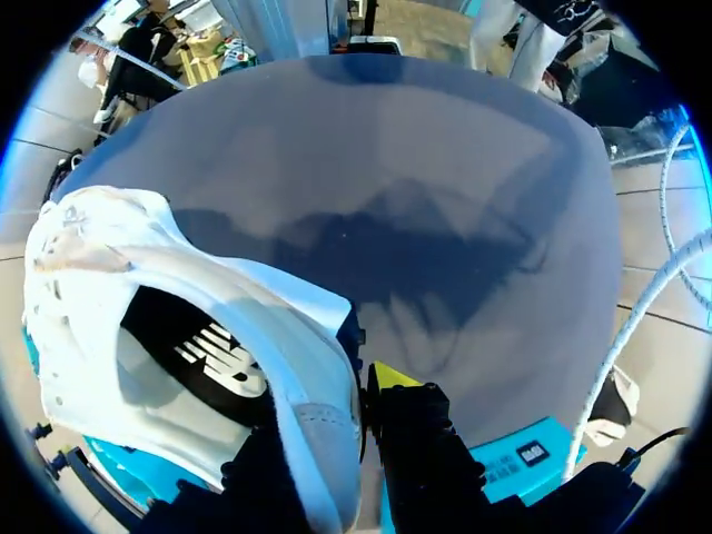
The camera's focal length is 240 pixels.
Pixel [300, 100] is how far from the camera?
Roughly 239 mm from the viewpoint.
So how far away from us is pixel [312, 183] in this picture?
Roughly 250 mm from the viewpoint.
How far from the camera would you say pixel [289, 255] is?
About 256 mm from the camera.
